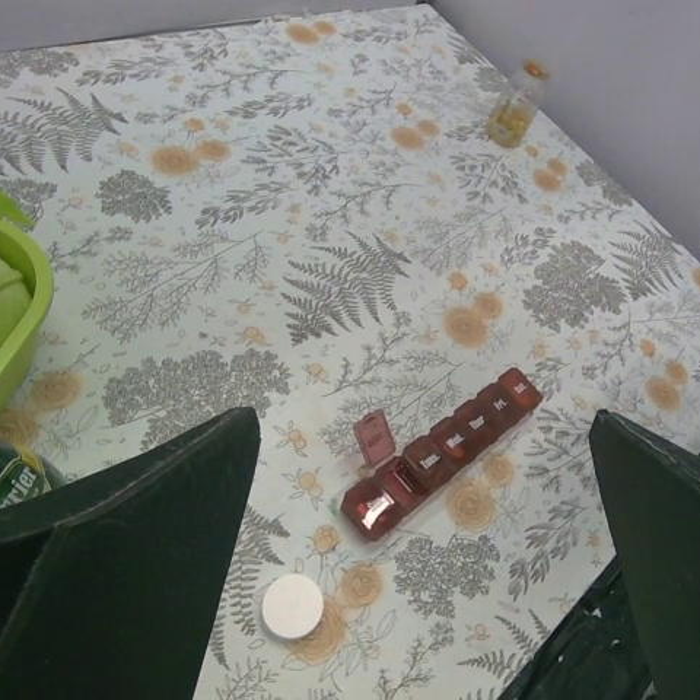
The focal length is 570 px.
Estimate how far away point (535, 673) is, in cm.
40.0
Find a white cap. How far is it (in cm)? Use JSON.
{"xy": [293, 604], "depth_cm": 35.9}
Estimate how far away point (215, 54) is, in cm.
63.2
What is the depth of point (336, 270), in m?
0.527
